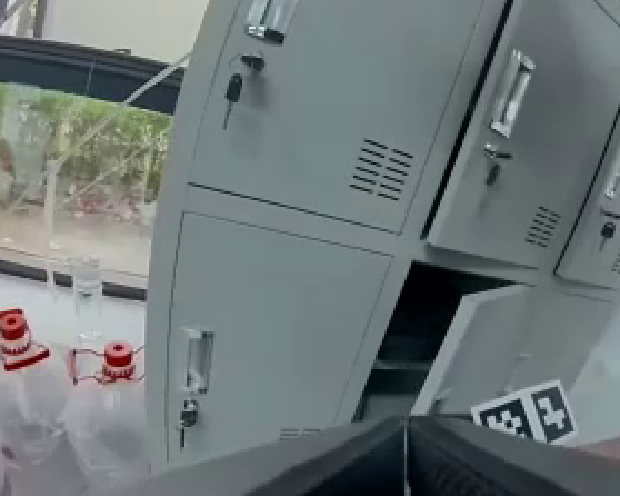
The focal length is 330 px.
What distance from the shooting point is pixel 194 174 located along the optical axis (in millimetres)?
362

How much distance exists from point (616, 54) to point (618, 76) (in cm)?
3.8

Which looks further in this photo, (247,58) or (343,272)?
(343,272)

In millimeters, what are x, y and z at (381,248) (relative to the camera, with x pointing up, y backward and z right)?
(0, -422, 90)

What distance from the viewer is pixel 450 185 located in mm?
386

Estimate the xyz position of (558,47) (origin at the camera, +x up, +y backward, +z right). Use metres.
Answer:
(0.285, -0.335, 0.324)

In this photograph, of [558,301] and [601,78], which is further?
[558,301]

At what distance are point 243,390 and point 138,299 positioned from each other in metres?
0.799

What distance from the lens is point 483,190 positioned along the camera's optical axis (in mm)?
389

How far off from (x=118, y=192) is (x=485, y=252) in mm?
1258

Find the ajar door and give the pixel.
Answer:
(492,350)

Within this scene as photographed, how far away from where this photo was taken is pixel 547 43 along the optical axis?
33.2 centimetres

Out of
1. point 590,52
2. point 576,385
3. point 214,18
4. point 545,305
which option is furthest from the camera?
point 576,385

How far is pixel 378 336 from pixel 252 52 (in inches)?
15.60

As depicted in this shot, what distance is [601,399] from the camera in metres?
0.586

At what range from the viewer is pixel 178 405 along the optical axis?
0.461m

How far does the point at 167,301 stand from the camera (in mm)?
405

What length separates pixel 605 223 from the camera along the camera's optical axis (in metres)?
0.420
